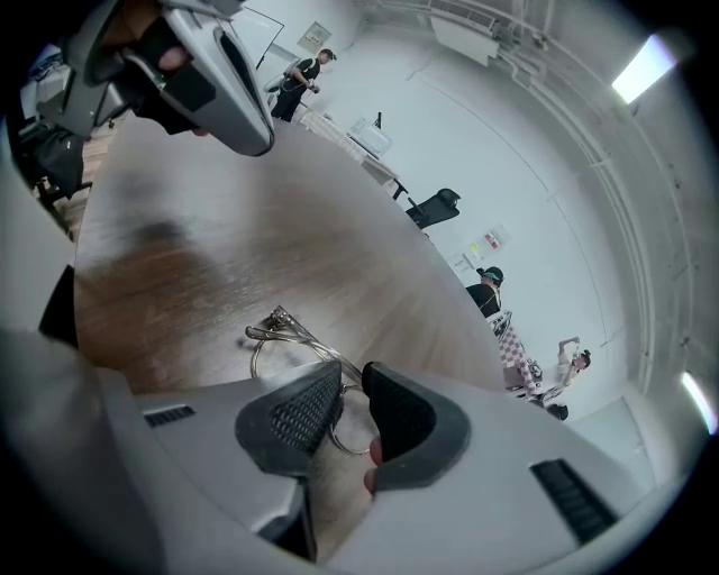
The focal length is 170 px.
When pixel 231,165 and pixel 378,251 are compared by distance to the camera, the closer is pixel 231,165.
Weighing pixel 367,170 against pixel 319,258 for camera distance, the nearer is pixel 319,258.
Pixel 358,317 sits 183 millimeters from the camera.
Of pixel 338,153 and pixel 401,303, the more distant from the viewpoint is pixel 338,153.
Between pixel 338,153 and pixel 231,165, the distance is 540 millimeters.
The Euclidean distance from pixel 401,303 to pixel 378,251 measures 105 millimeters.
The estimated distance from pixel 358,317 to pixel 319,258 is 81 millimeters.
